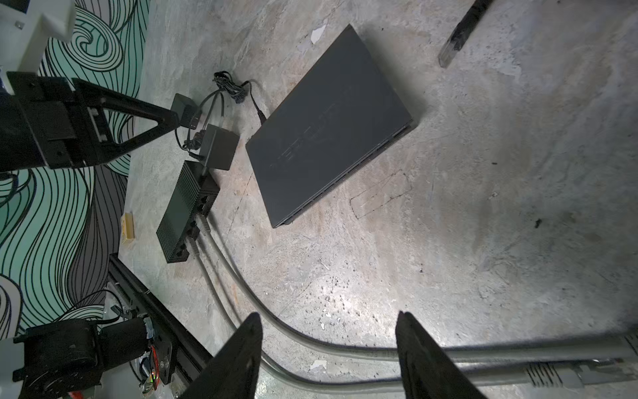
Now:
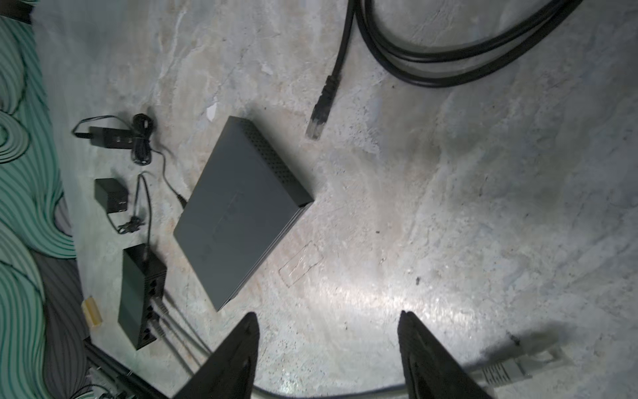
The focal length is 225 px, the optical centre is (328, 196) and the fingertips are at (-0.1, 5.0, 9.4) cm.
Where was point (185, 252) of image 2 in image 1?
[254, 164]
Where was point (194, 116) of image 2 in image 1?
[296, 39]
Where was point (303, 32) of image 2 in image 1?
out of view
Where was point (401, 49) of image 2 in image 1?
out of view
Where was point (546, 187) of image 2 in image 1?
out of view
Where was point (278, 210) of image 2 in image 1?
[386, 119]
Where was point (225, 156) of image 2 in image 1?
[332, 65]
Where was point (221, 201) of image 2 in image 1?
[313, 112]
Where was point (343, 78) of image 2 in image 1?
out of view
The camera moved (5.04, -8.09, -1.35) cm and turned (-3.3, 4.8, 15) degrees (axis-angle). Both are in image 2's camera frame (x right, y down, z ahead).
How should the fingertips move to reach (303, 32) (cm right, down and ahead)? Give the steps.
Match in image 1: out of view, so can't triangulate
Depth by eye ≈ 18.0 cm
Right of the camera ≈ -2.0 cm
Down from the camera ≈ -12.3 cm
From the fingertips = (right, down, depth) - fingertips = (-2.0, -12.3, 18.0) - (-0.1, 5.0, 9.4) = (-1.9, -17.3, 8.6) cm
Between the fingers? no
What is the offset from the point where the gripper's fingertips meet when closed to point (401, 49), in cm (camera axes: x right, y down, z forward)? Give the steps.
Match in image 1: out of view, so can't triangulate
Depth by eye ≈ 14.4 cm
Right of the camera ≈ 4.7 cm
Down from the camera ≈ -8.8 cm
From the fingertips = (right, down, depth) - fingertips = (4.7, -8.8, 14.4) - (-0.1, 5.0, 9.4) = (4.8, -13.8, 5.0) cm
Between the fingers? no
